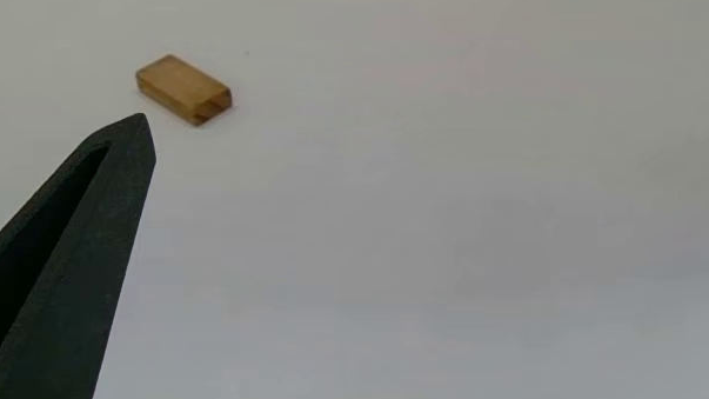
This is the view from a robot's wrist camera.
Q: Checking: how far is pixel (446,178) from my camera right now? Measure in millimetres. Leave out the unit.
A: 396
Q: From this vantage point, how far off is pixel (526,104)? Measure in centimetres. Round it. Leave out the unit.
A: 45
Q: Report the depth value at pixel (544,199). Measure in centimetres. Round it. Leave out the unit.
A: 38
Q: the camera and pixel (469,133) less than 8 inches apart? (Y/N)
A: N
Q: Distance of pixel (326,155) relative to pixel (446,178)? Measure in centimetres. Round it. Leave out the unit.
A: 7
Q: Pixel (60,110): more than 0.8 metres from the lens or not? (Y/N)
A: N
